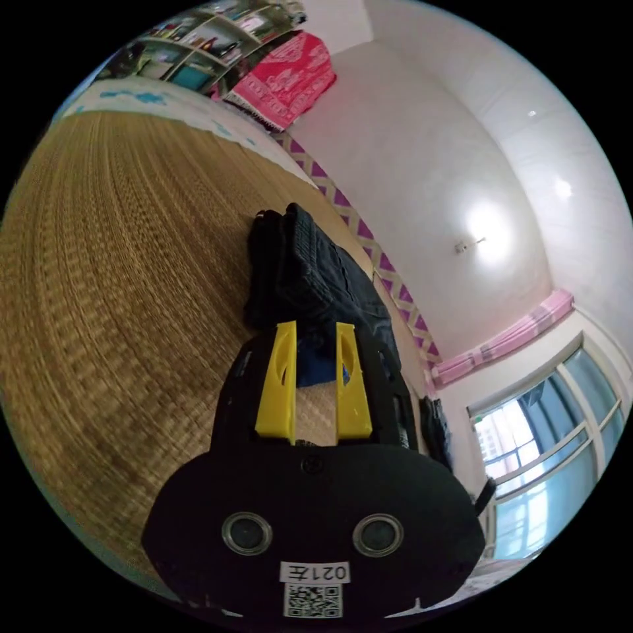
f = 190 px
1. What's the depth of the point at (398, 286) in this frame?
In this image, the depth of the point at (398, 286) is roughly 2170 mm.
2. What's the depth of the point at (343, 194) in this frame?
In this image, the depth of the point at (343, 194) is roughly 1880 mm.
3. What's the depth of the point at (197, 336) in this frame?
In this image, the depth of the point at (197, 336) is roughly 205 mm.
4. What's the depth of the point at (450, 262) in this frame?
In this image, the depth of the point at (450, 262) is roughly 1836 mm.
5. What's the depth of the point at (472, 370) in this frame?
In this image, the depth of the point at (472, 370) is roughly 1885 mm.
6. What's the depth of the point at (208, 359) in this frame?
In this image, the depth of the point at (208, 359) is roughly 203 mm.
